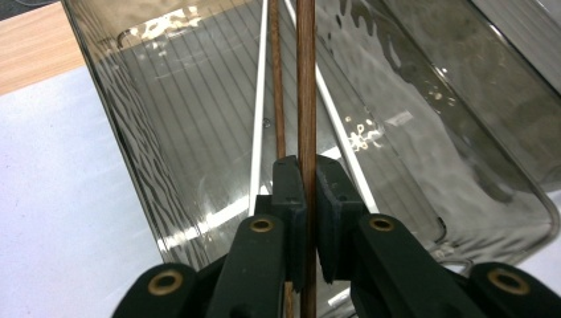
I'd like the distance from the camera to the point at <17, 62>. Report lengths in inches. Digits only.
9.5

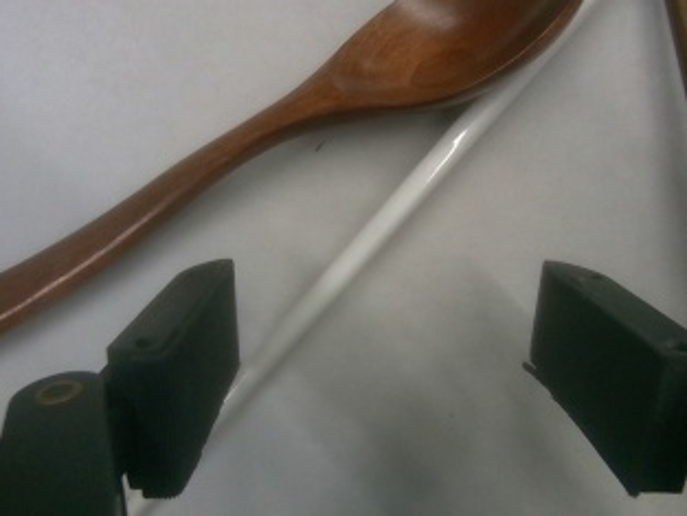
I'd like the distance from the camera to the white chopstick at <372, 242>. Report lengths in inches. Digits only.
4.7

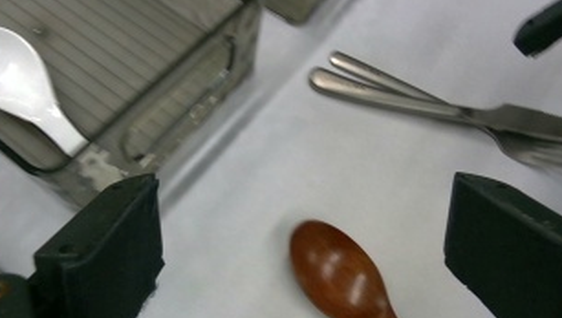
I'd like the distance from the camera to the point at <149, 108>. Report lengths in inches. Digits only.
7.1

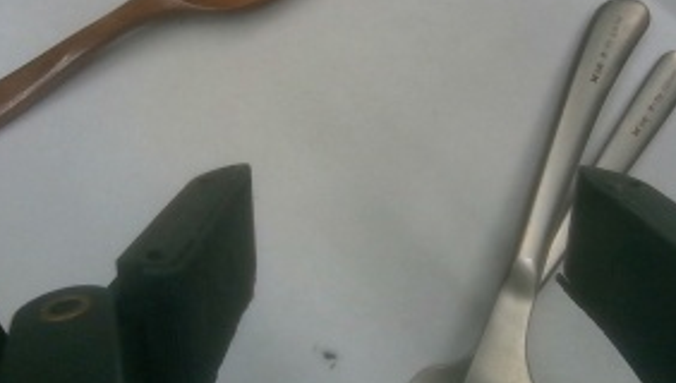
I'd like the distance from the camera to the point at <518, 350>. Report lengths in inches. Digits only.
6.0

